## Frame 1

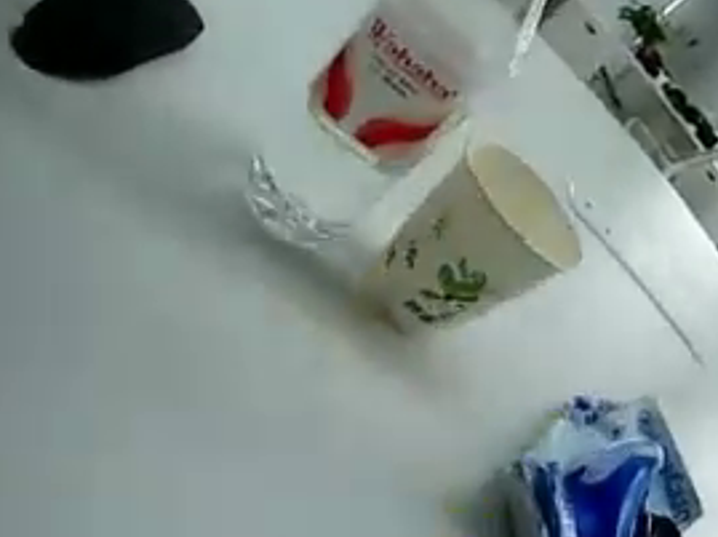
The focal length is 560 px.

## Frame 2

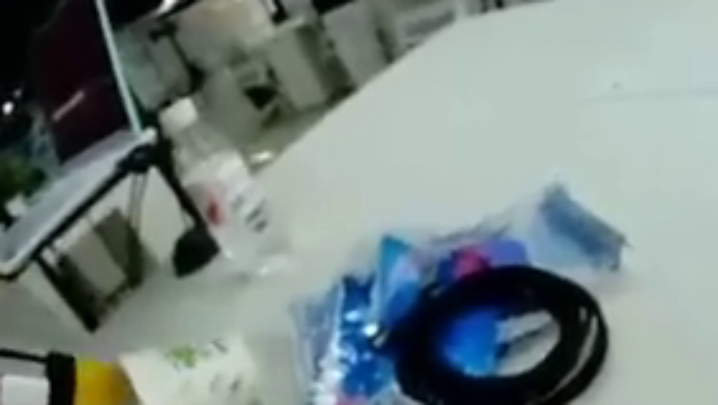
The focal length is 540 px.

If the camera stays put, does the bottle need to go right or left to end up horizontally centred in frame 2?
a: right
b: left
a: right
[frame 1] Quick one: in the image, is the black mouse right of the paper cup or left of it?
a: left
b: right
a: left
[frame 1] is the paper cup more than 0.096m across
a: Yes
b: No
b: No
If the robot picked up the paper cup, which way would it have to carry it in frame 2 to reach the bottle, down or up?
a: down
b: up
b: up
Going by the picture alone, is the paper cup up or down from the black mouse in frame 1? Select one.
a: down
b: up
a: down
